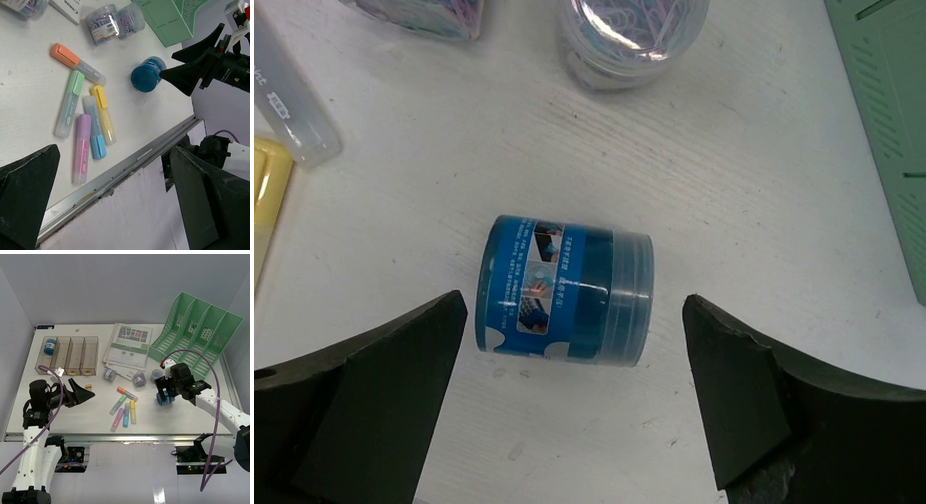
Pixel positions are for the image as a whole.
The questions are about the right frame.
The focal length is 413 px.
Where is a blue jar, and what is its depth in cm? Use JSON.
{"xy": [567, 304], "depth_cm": 16.3}
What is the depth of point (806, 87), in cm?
21.3
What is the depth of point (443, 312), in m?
0.131
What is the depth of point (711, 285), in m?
0.232
